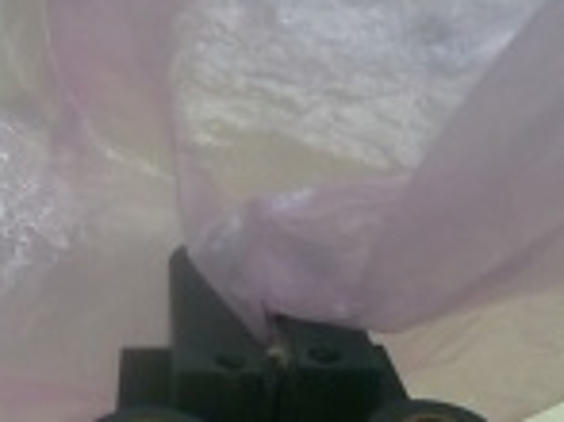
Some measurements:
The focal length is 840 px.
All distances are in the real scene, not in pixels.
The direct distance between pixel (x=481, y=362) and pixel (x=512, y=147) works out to 2.6 in.
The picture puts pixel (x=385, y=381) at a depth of 3.5 in.
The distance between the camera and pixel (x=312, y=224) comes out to 4.2 in.
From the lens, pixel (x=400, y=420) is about 3.2 in away.
